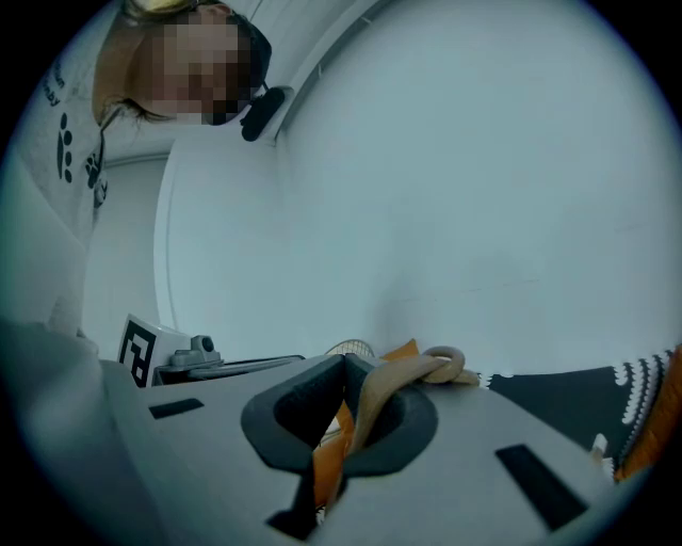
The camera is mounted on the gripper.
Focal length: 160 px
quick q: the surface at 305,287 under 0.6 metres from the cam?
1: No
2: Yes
1: No
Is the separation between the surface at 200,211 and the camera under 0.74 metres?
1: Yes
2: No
2: No
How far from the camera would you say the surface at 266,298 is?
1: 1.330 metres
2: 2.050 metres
1: 1.330 metres
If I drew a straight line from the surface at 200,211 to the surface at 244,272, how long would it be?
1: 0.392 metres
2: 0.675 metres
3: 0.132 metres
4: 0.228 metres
2: 0.675 metres
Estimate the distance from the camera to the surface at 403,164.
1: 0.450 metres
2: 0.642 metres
2: 0.642 metres
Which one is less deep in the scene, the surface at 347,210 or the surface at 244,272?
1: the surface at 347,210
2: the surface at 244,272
1: the surface at 347,210
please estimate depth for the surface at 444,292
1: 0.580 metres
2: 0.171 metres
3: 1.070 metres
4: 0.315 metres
1: 0.580 metres
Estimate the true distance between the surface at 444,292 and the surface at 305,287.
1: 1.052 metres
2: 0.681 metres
1: 1.052 metres
